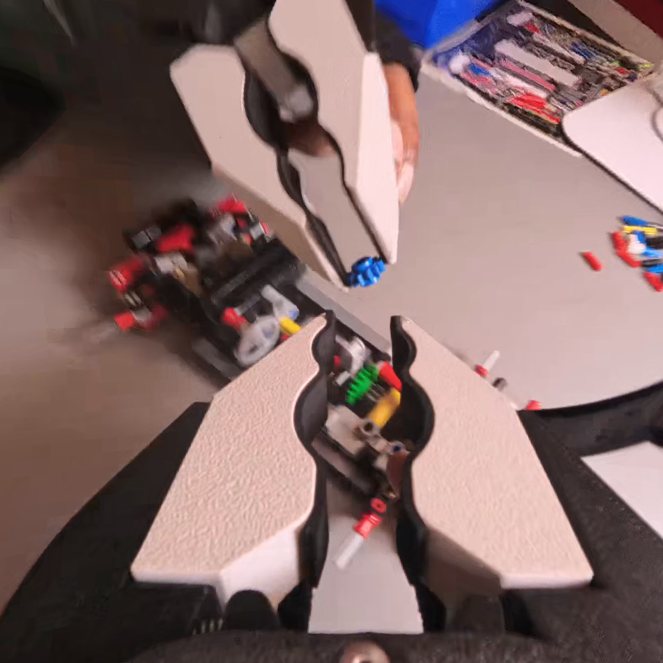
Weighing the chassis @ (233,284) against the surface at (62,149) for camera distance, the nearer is the chassis @ (233,284).
